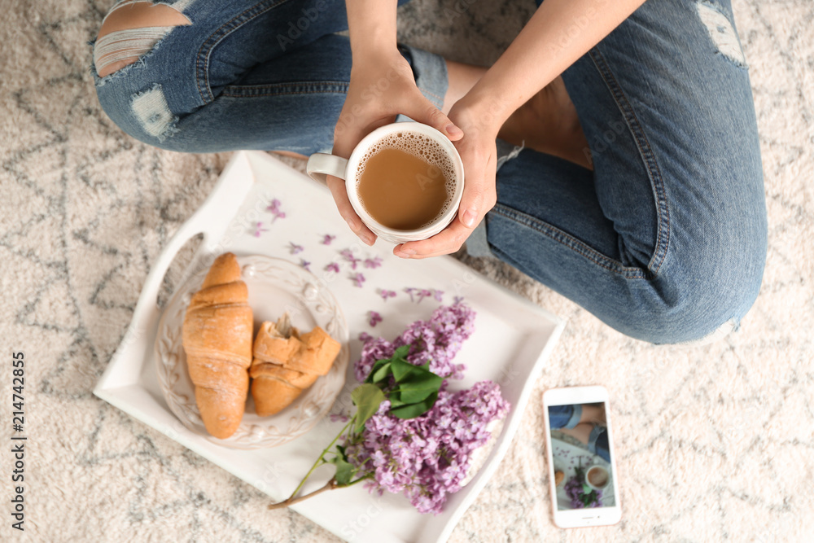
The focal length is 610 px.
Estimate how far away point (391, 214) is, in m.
0.402
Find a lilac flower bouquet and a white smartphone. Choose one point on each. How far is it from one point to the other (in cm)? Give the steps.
Lilac flower bouquet: pixel (413, 416), depth: about 56.0 cm
White smartphone: pixel (580, 457), depth: about 66.6 cm
Difference across the image: about 19.8 cm
Depth difference = 66.6 - 56.0 = 10.6 cm
Straight-line distance = sqrt(difference across the image^2 + depth difference^2) = sqrt(19.8^2 + 10.6^2) = 22.5 cm
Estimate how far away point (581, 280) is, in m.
0.562
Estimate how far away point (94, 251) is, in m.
0.669
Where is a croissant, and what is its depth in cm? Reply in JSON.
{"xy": [220, 347], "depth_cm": 55.3}
